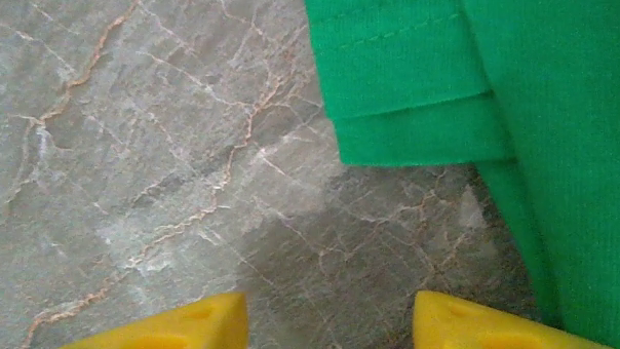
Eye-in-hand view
How far off is the cloth at (485, 41) from whoever took this picture? Reply in plain English.
Roughly 6.1cm from the viewpoint.

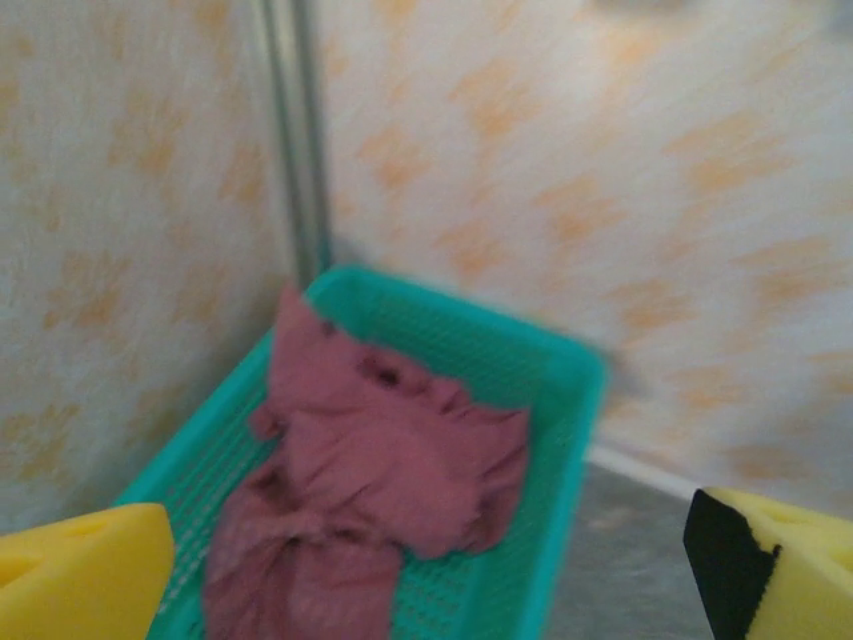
How far off is the maroon cloth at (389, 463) from whoever took this picture? Reply in plain English.
Roughly 39.7cm from the viewpoint.

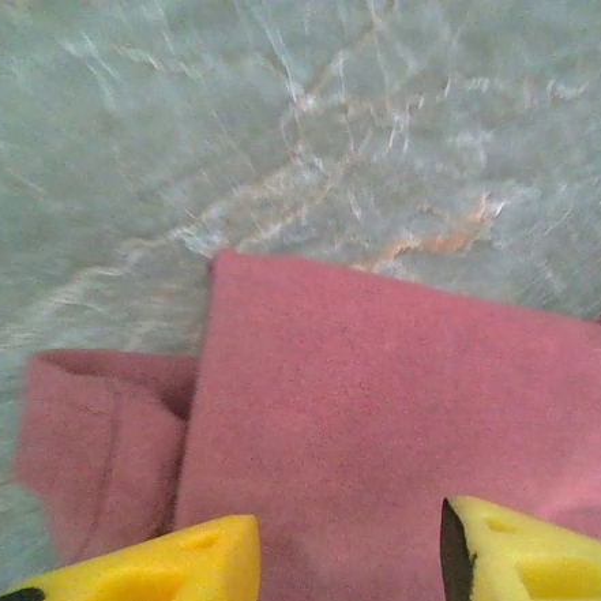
How far off is the cloth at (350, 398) from whoever took this picture? Reply in plain English.
Roughly 12.5cm from the viewpoint.

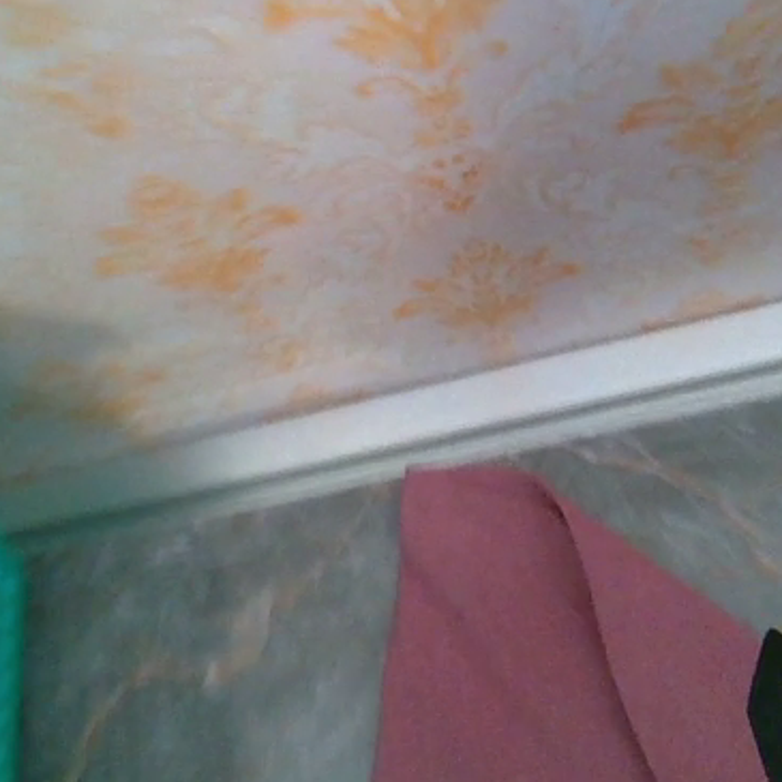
How far off is the maroon cloth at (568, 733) from whoever took this picture? Reply in plain English.
Roughly 23.9cm from the viewpoint.

